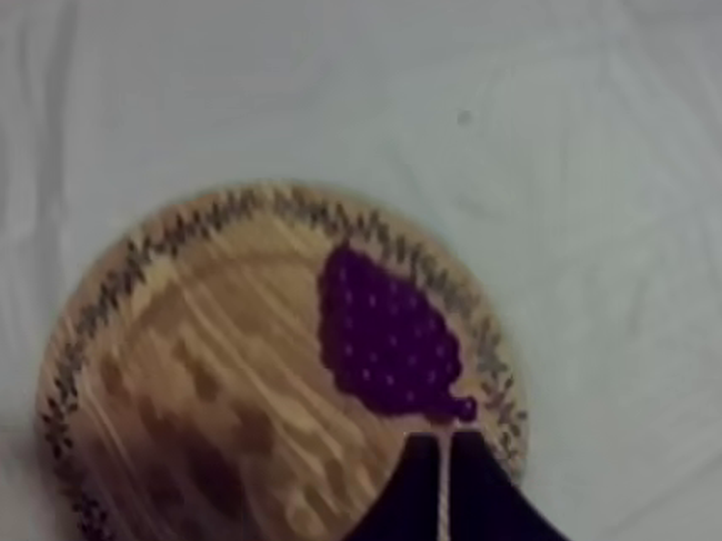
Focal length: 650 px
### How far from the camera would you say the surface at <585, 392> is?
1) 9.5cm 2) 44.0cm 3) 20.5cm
2) 44.0cm

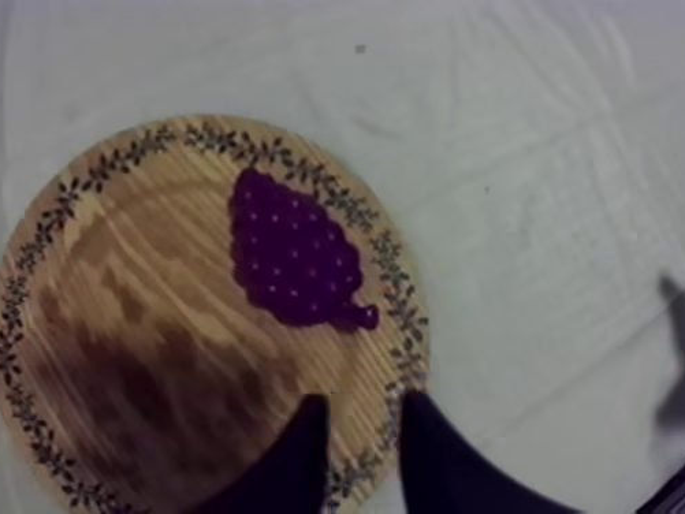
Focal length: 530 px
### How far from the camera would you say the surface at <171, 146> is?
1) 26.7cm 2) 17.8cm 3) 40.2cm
3) 40.2cm

